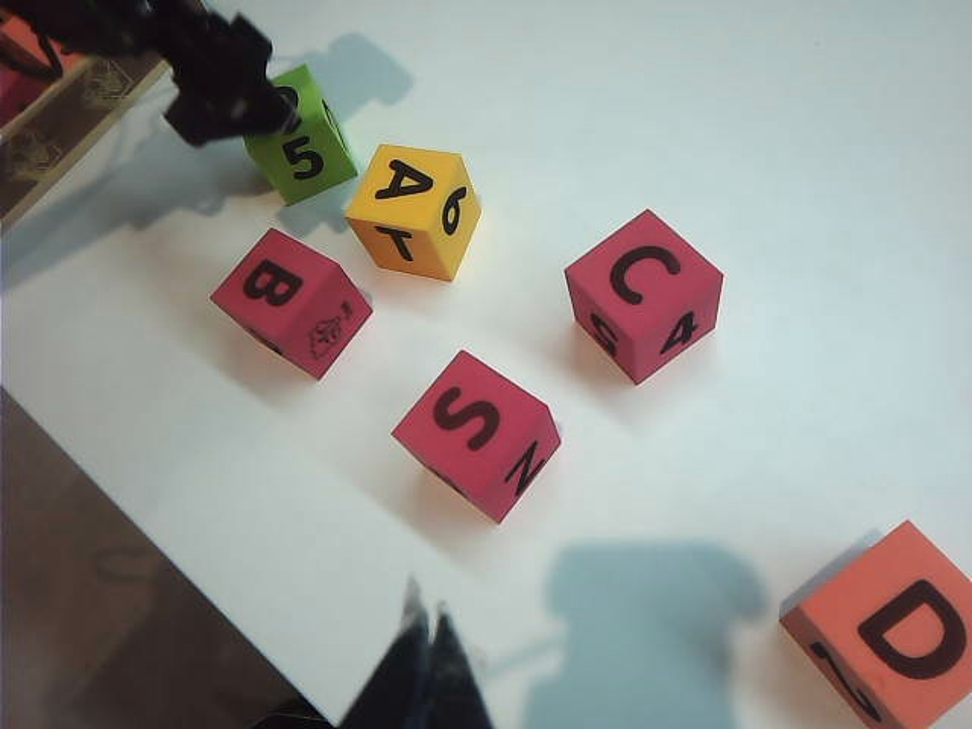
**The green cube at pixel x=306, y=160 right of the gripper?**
Nope.

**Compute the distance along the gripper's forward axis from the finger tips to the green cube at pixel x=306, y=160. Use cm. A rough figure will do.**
Estimated 36 centimeters.

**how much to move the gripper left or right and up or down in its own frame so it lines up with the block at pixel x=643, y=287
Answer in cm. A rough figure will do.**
Move the gripper 7 centimeters right and 5 centimeters down.

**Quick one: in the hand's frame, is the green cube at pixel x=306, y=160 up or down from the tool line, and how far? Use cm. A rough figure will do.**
Go 3 centimeters down.

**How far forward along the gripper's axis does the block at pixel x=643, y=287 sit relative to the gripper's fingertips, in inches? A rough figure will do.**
About 9 inches along the axis.

